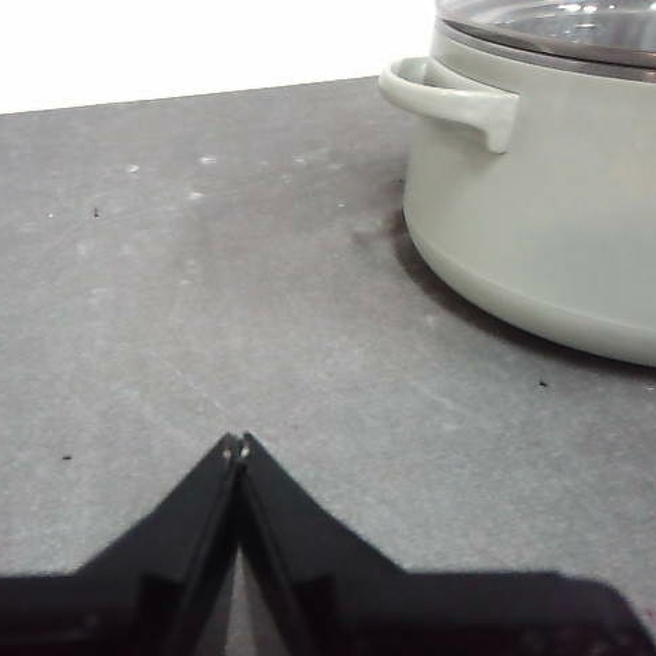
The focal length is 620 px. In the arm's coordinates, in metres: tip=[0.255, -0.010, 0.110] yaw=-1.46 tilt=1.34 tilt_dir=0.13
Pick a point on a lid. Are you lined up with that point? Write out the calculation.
Lid: pixel (607, 30)
Going straight down, the gripper lands: below the image
Offset right in the image: about 0.217 m
Offset up in the image: about 0.303 m
Image right, in the arm's axes = (cos(yaw), sin(yaw)) = (cos(-1.46), sin(-1.46)) = (0.111, -0.994)
Image up, in the arm's axes = (-sin(yaw), cos(yaw)) = (0.994, 0.111)
Move = offset right * image right + offset up * image up = 0.217 * (0.111, -0.994) + 0.303 * (0.994, 0.111) = (0.325, -0.182) m
New position = tip + move = (0.255, -0.010) + (0.325, -0.182) = (0.580, -0.192) m
Length of the move = sqrt(0.325^2 + (-0.182)^2) = 0.372 m
Lined up (within 0.02 m)? 0.372 >= 0.02, so no
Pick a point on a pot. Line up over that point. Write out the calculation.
Pot: pixel (535, 197)
Going straight down, the gripper lands: below the image
Offset right in the image: about 0.125 m
Offset up in the image: about 0.154 m
Image right, in the arm's axes = (cos(yaw), sin(yaw)) = (cos(-1.46), sin(-1.46)) = (0.111, -0.994)
Image up, in the arm's axes = (-sin(yaw), cos(yaw)) = (0.994, 0.111)
Move = offset right * image right + offset up * image up = 0.125 * (0.111, -0.994) + 0.154 * (0.994, 0.111) = (0.167, -0.107) m
New position = tip + move = (0.255, -0.010) + (0.167, -0.107) = (0.422, -0.117) m
Length of the move = sqrt(0.167^2 + (-0.107)^2) = 0.198 m
Lined up to begin with (within 0.02 m)? 0.198 >= 0.02, so no
